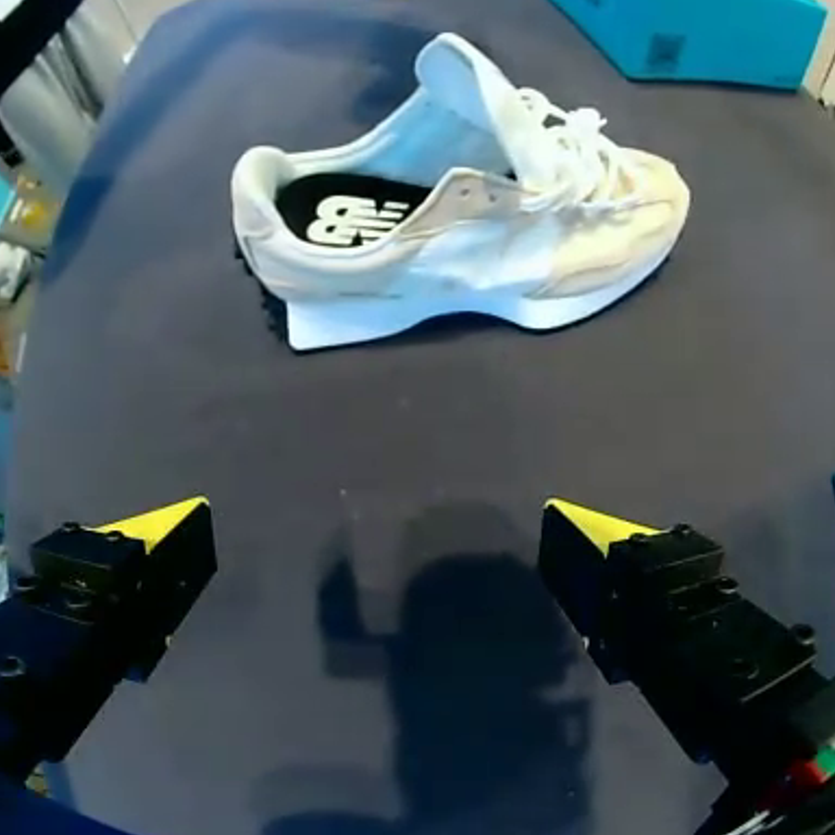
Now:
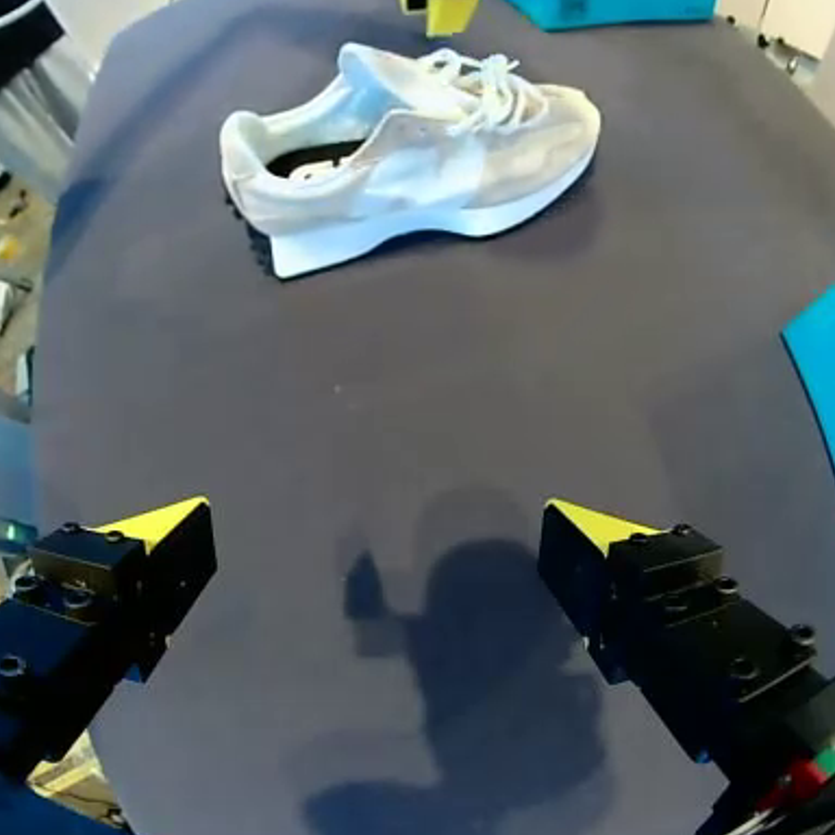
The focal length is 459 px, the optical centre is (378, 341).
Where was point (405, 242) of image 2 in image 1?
[448, 325]
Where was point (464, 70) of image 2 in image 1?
[548, 121]
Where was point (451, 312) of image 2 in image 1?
[489, 421]
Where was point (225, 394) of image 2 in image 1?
[214, 471]
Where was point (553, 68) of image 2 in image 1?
[634, 126]
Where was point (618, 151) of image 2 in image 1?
[699, 240]
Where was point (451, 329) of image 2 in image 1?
[485, 442]
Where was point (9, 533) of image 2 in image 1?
out of view
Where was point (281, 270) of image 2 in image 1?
[296, 341]
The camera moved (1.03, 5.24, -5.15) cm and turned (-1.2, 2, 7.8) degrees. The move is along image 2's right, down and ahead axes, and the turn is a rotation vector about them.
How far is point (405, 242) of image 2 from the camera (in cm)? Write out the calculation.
In image 1: (448, 325)
Lens distortion: small
Without the rotation = (448, 325) rotated by (1.2, -2, -7.8) degrees = (428, 307)
Parallax in y = 307 - 242 = 65 px
Pixels from centre = 307 - 341 = -34 px
Depth = (focal length · move down - pixels from centre · move ahead) / parallax = (459 · 5.24 - (-34) · (-5.15)) / 65 = (2405.16 - 175.1) / 65 = 2230.06 / 65 = 34.3 cm
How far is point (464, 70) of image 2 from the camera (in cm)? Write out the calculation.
In image 1: (548, 121)
Lens distortion: too large to triangulate
Depth ≈ 29.3 cm
